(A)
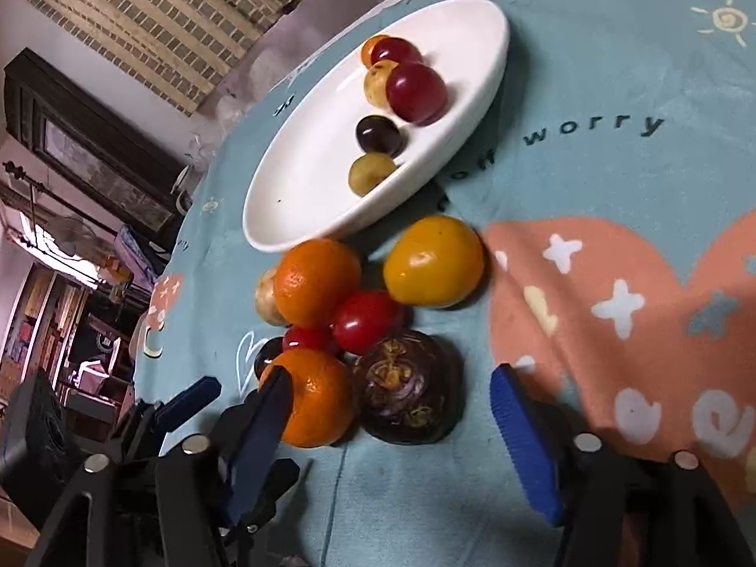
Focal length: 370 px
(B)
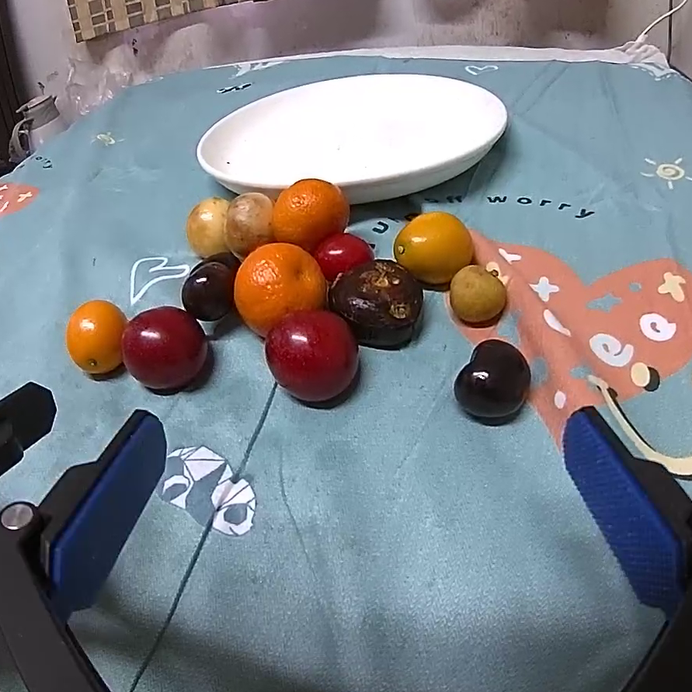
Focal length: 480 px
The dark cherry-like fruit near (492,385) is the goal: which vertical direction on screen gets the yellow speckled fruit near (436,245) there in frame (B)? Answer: down
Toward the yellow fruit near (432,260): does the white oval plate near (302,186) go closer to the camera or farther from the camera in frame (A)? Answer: closer
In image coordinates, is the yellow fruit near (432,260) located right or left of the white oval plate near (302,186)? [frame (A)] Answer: right
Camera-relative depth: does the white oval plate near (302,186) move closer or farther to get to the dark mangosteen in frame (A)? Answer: closer
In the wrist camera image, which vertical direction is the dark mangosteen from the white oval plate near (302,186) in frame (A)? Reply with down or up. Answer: down
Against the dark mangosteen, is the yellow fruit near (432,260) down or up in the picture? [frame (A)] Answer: up
